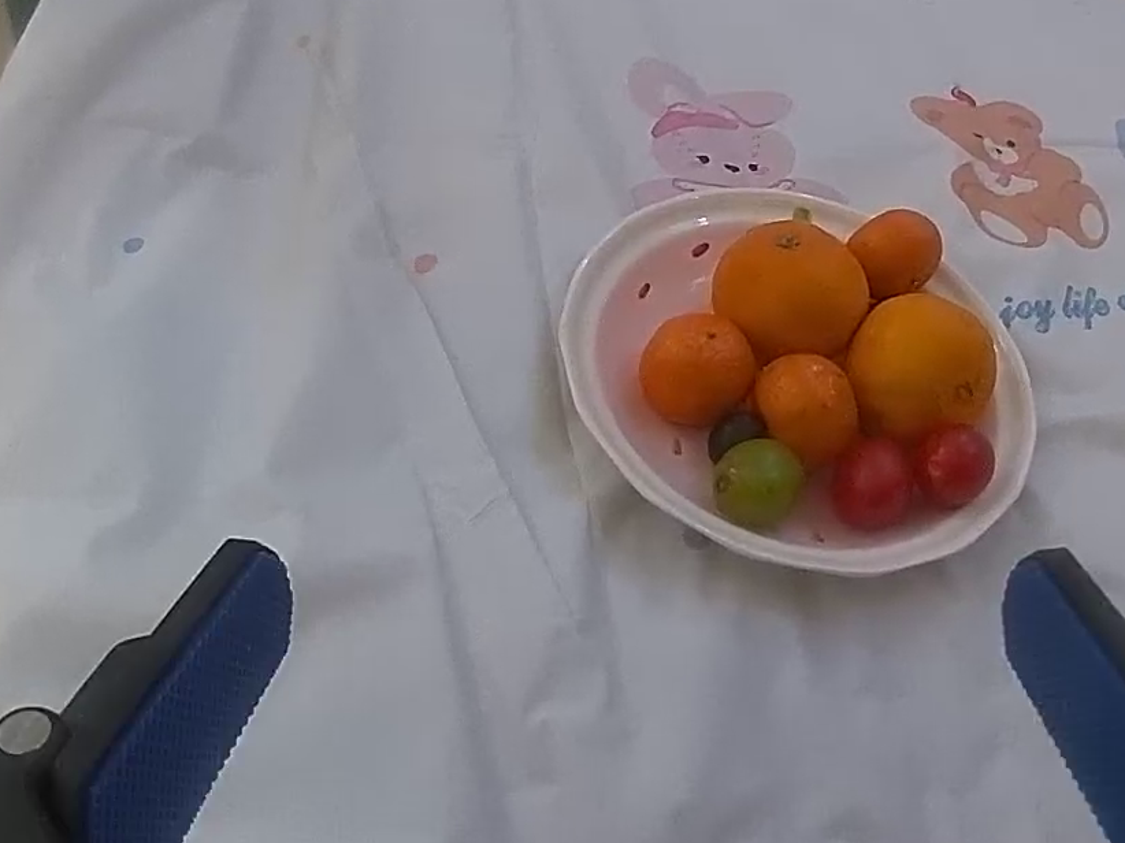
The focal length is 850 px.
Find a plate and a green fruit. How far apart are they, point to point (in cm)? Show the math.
Plate: at (650, 268), depth ≈ 36.9 cm
Green fruit: at (757, 479), depth ≈ 28.7 cm
Difference across the image ≈ 8.5 cm
Depth difference = 36.9 − 28.7 = 8.2 cm
Total distance = √(difference across the image² + depth difference²) = √(8.5² + 8.2²) = 11.8 cm
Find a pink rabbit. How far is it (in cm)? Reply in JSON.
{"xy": [710, 138], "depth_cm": 44.2}
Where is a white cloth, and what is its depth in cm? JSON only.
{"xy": [635, 806], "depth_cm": 21.7}
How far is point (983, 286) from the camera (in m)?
0.390
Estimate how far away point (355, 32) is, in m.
0.445
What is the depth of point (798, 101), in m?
0.473
